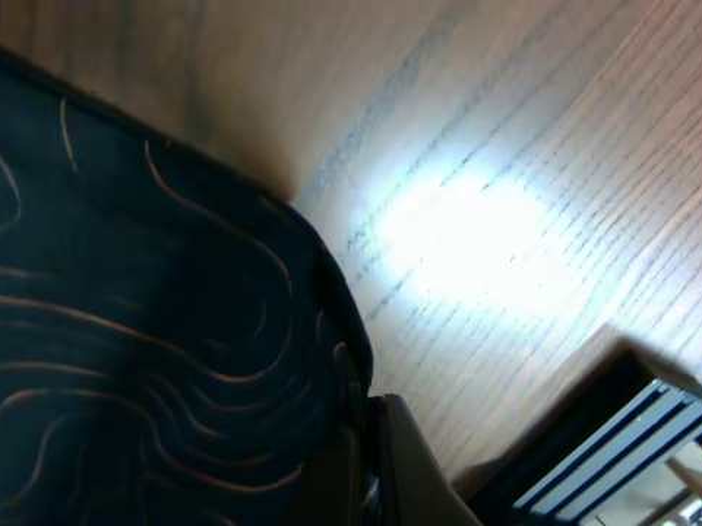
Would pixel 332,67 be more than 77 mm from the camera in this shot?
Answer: yes
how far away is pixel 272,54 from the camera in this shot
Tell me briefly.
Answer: The camera sees pixel 272,54 at a depth of 137 mm.
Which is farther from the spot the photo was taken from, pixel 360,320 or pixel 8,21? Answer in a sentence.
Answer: When pixel 360,320 and pixel 8,21 are compared by camera distance, the farther is pixel 360,320.
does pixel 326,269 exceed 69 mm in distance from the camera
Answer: yes
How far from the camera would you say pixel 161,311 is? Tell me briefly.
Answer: The depth of pixel 161,311 is 175 mm.
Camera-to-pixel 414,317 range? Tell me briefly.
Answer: The scene depth at pixel 414,317 is 195 mm.
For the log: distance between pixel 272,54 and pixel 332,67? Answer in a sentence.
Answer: The actual distance between pixel 272,54 and pixel 332,67 is close to 18 mm.
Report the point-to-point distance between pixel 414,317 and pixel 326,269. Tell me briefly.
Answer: The 3D distance between pixel 414,317 and pixel 326,269 comes to 48 mm.
